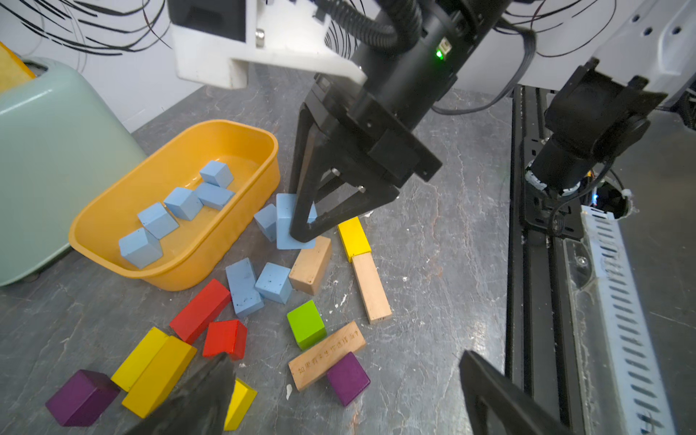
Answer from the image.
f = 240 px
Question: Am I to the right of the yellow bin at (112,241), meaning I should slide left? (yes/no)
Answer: yes

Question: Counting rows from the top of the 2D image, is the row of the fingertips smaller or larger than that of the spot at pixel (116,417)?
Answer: smaller

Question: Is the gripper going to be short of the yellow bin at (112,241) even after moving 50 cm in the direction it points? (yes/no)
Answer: no

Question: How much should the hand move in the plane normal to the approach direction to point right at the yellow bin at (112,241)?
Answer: left: 29.8 cm, down: 7.5 cm

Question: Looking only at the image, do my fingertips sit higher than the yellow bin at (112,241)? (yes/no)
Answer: no

